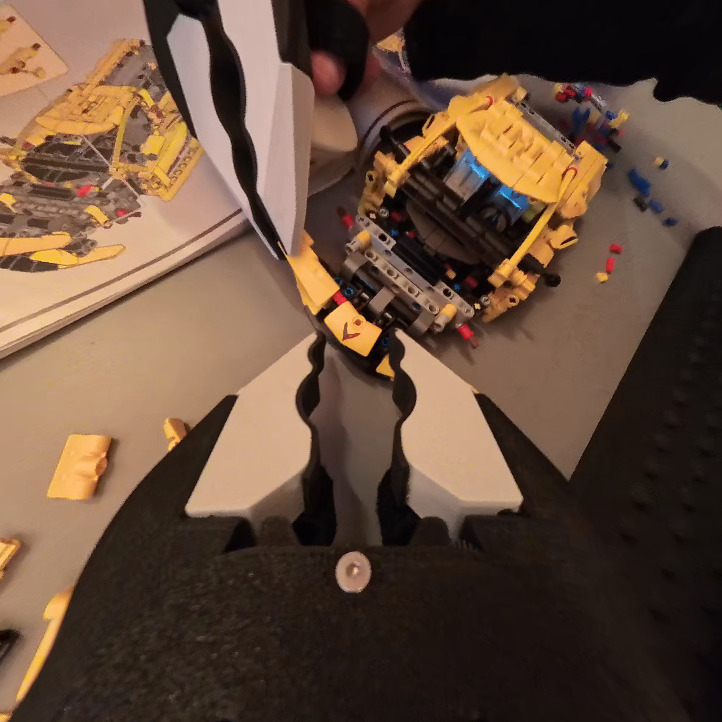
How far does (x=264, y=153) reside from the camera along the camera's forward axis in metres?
0.12

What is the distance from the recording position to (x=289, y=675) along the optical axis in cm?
4.0

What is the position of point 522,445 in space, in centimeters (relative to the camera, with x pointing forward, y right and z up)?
(7.7, 4.1, -2.2)

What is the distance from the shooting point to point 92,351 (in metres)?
0.14

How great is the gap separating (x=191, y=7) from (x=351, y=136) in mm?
77

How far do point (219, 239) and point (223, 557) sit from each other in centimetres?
16.5

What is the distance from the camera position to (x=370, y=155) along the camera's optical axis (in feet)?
0.72

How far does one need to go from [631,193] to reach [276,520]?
0.45 meters

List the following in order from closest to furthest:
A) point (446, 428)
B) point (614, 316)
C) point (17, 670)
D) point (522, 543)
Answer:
point (522, 543) → point (446, 428) → point (17, 670) → point (614, 316)

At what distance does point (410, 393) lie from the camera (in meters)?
0.10

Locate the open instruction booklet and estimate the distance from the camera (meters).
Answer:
(78,194), 0.157 meters

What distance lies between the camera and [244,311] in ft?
0.54

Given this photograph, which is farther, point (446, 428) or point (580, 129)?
point (580, 129)

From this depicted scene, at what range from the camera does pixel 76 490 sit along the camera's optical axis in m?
0.12

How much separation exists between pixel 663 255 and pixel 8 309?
1.593 feet

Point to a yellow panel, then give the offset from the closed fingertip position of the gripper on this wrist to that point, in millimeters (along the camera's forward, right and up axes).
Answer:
(313,274), offset (-9, -23, 27)

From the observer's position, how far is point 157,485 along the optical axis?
67mm

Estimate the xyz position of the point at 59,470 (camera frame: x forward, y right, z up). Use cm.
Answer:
(12.0, -12.0, -4.3)

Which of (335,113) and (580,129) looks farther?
(580,129)
